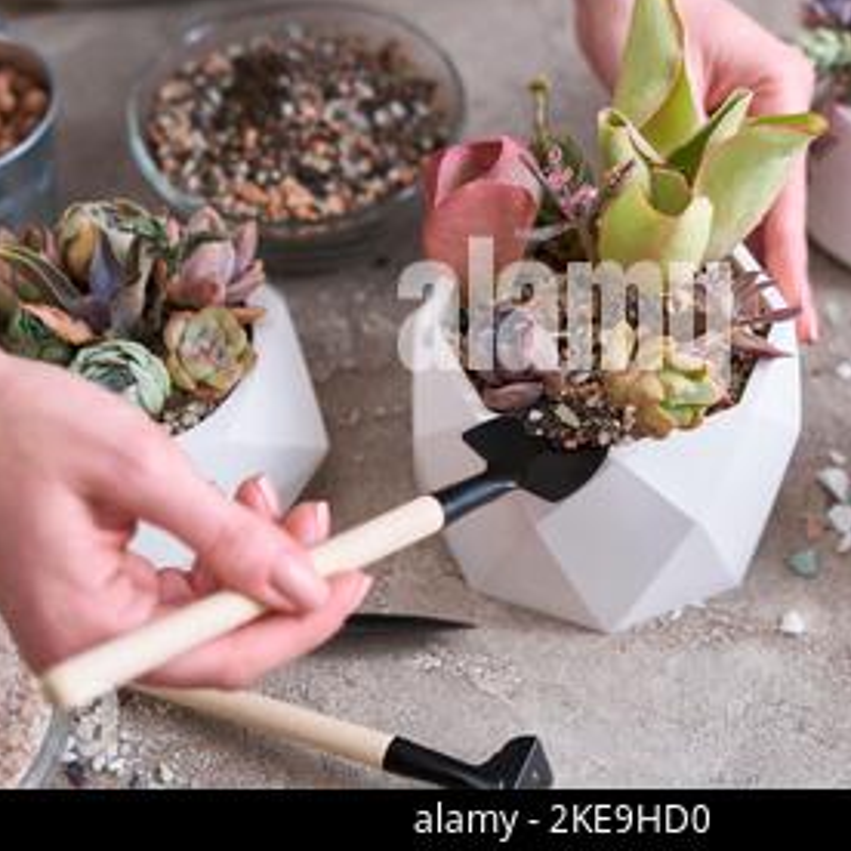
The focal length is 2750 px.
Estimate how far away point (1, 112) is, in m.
1.194
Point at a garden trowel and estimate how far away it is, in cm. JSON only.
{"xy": [334, 559], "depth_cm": 93.2}
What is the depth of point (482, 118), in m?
1.272
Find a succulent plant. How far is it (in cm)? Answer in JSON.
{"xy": [686, 149], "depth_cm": 102.0}
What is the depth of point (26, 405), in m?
0.923
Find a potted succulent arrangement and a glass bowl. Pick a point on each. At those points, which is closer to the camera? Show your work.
Potted succulent arrangement: pixel (621, 365), depth ≈ 99.3 cm
Glass bowl: pixel (275, 23), depth ≈ 127.8 cm
Comparison: 99.3 < 127.8
Closer: potted succulent arrangement
